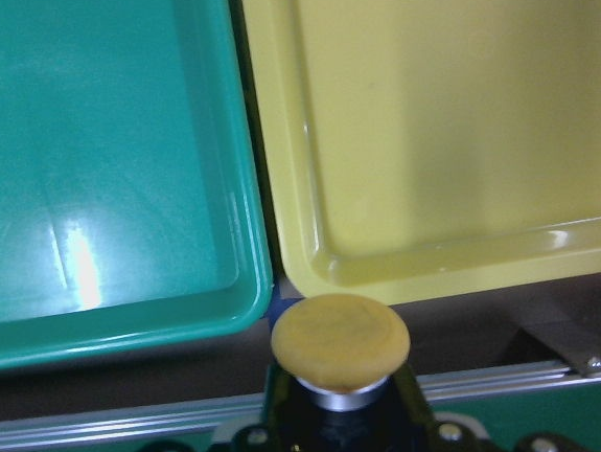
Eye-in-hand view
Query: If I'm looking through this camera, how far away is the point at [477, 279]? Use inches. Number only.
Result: 12.0
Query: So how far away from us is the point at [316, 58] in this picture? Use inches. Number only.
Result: 11.9
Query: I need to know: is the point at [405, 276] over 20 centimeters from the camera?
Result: yes
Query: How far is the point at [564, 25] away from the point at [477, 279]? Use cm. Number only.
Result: 17.2
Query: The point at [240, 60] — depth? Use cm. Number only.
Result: 30.4
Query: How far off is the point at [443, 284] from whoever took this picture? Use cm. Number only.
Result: 30.5
